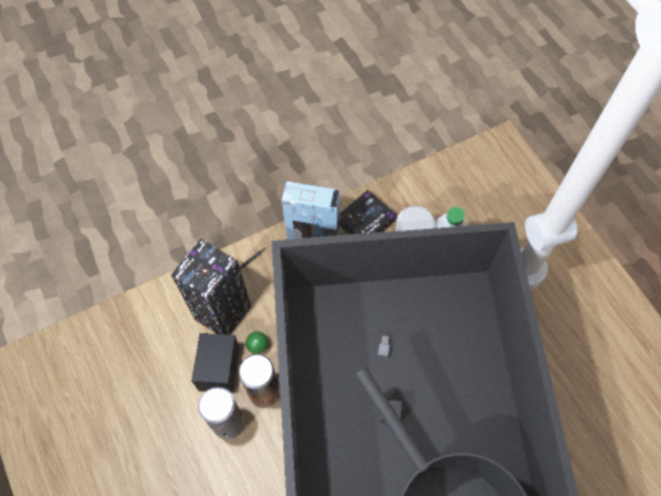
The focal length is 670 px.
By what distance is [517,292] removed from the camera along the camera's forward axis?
1.063 m

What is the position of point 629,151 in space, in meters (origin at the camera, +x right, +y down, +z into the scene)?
(1.031, -0.333, 2.247)

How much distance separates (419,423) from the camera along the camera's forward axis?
111.1 centimetres

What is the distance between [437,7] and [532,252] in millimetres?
1688

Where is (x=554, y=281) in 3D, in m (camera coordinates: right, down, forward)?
(0.420, 0.063, 1.228)

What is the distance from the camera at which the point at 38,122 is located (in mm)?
2293

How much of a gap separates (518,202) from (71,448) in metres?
0.910

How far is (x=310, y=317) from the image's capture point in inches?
47.08

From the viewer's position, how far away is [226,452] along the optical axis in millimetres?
1096

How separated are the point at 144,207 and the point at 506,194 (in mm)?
1249

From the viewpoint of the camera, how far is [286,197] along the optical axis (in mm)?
1113

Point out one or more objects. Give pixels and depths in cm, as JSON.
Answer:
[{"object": "box", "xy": [215, 361], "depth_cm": 109.7}]

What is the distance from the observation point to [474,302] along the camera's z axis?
3.959 ft

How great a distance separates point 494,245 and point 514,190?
0.229 m

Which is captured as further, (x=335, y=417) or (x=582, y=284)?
(x=582, y=284)

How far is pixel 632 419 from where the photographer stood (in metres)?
1.112

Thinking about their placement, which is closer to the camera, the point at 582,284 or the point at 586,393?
the point at 586,393
